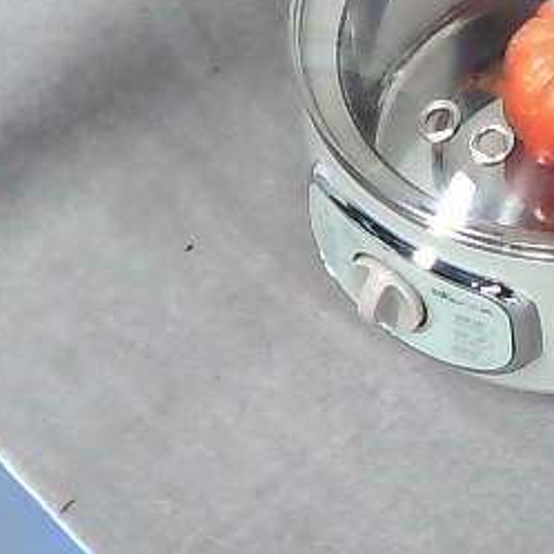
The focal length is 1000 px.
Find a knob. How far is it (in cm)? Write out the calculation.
Pixel: (390, 301)
Edge pixels: (357, 272), (415, 330)
Apparent size = √((415 − 357)² + (330 − 272)²) = 82 px
Actual size ≈ 3.5 cm
Depth = focal length × actual size / apparent size = 1000 × 3.5 / 82 = 42.7 cm
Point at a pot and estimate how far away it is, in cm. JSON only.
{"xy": [535, 279], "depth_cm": 36.8}
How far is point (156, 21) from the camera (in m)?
0.628
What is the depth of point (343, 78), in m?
0.429
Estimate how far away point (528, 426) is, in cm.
47.5
